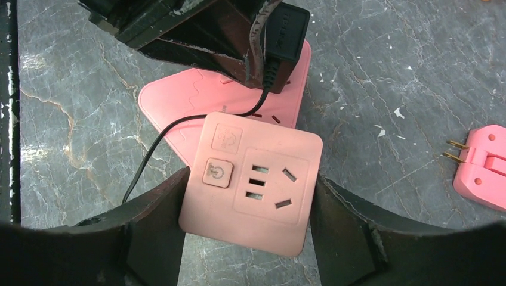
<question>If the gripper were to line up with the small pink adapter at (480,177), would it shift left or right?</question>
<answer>Right</answer>
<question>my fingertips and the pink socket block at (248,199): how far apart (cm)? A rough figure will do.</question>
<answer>About 3 cm</answer>
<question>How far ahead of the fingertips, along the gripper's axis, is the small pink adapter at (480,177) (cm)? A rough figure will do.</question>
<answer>About 3 cm</answer>
